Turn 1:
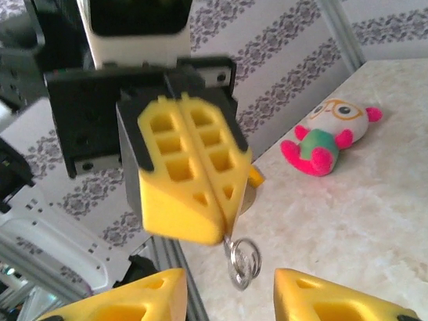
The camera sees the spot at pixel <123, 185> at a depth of 79.4cm.
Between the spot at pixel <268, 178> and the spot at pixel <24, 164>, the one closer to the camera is the spot at pixel <24, 164>.
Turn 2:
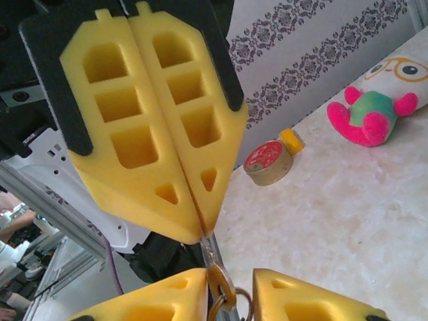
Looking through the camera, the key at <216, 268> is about 8.6cm away.
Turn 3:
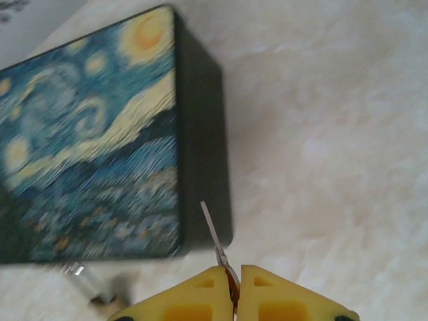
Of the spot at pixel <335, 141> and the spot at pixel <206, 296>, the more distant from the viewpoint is the spot at pixel <335, 141>.
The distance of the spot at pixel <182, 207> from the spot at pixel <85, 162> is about 8.7cm.
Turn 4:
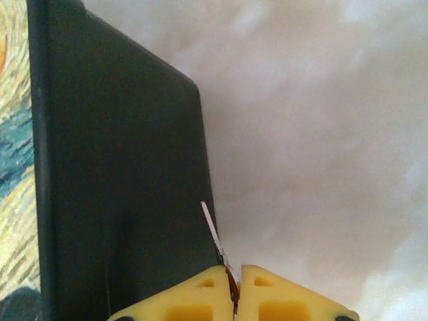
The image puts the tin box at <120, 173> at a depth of 8.7cm.
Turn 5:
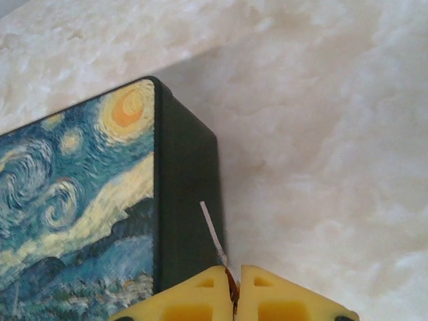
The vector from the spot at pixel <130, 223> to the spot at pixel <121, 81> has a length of 21.6cm.
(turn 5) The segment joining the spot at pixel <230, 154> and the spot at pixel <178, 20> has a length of 16.4cm.
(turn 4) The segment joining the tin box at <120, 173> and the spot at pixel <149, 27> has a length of 11.5cm.
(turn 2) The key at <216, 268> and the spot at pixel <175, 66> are 5.8cm apart.
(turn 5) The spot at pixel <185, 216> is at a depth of 18.3cm.
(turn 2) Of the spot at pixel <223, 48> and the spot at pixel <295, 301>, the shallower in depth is the spot at pixel <295, 301>.
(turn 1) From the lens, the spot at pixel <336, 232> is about 47.5cm away.
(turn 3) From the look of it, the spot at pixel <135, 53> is 22.5cm from the camera.
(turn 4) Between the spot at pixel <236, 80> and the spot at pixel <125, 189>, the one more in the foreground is the spot at pixel <125, 189>.
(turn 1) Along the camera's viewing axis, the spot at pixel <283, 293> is 7.9cm out.
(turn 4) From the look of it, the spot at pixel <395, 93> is 11.5cm from the camera.
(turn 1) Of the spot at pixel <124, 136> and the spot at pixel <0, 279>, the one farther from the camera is the spot at pixel <0, 279>.
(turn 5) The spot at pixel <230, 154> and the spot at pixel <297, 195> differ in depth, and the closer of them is the spot at pixel <297, 195>.
